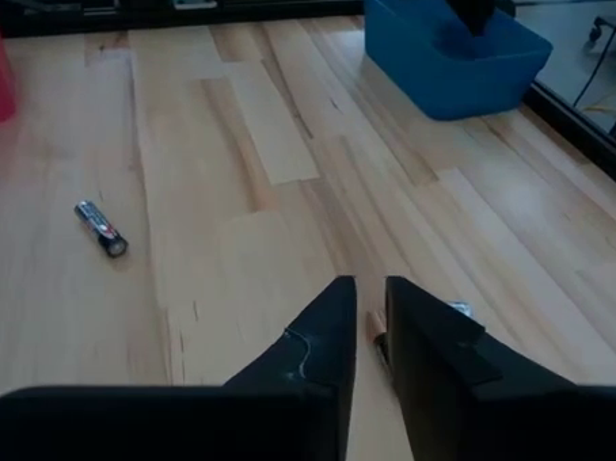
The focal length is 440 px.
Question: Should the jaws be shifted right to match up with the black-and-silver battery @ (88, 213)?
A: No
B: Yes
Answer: A

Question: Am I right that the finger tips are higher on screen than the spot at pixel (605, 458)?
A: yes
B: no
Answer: A

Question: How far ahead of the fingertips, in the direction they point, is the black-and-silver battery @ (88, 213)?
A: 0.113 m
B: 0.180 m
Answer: B

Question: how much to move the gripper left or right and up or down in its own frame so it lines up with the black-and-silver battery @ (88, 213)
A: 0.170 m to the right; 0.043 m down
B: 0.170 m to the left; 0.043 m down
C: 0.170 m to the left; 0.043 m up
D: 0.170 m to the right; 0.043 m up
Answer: B

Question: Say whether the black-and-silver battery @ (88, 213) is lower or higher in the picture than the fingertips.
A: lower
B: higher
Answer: B

